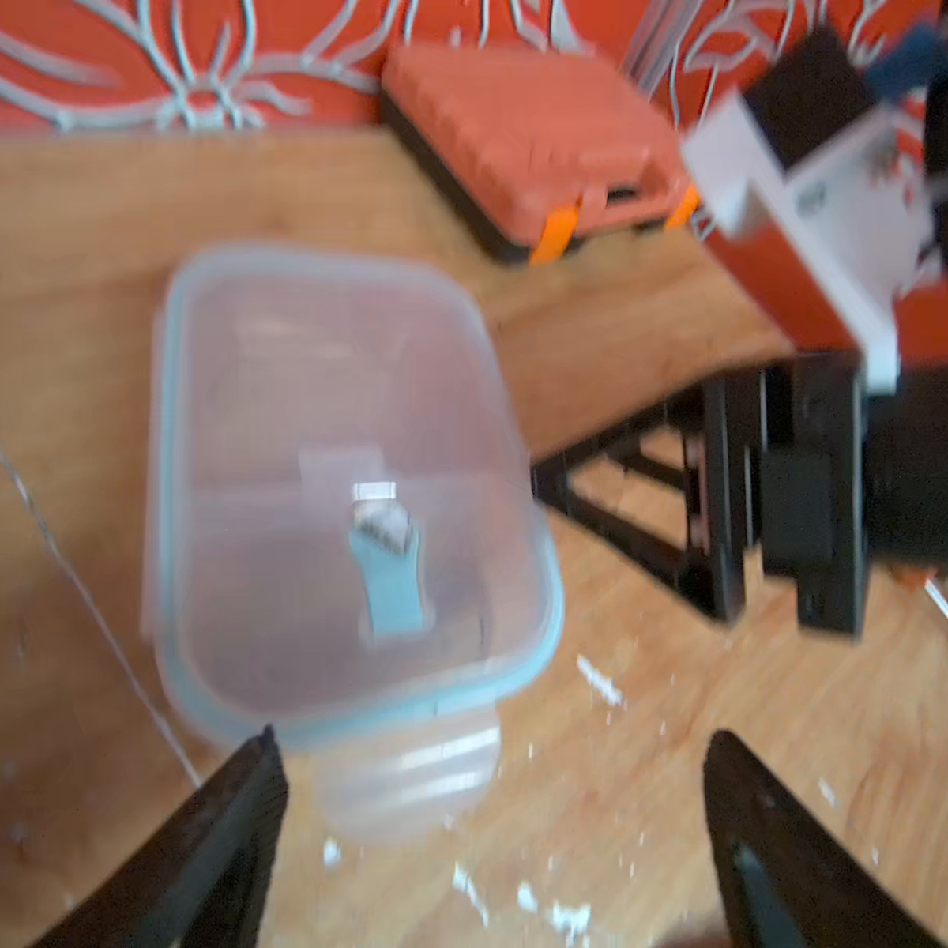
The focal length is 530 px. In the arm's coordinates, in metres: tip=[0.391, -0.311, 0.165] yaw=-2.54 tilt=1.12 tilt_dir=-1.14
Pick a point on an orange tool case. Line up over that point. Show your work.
Orange tool case: at (527, 139)
Going straight down, the gripper lands at: (360, 816)
Error right in the image ≈ 0.059 m
Error up in the image ≈ 0.402 m
Image right, in the arm's axes = (cos(yaw), sin(yaw)) = (cos(-2.54), sin(-2.54)) = (-0.824, -0.566)
Image up, in the arm's axes = (-sin(yaw), cos(yaw)) = (0.566, -0.824)
Move = error right × image right + error up × image up = 0.059 × (-0.824, -0.566) + 0.402 × (0.566, -0.824) = (0.179, -0.365) m
Goal = tip + move = (0.391, -0.311) + (0.179, -0.365) = (0.570, -0.676) m
Distance to move = √(0.179² + (-0.365)²) = 0.407 m
Already lined up (within 0.02 m)? 0.407 ≥ 0.02, so no
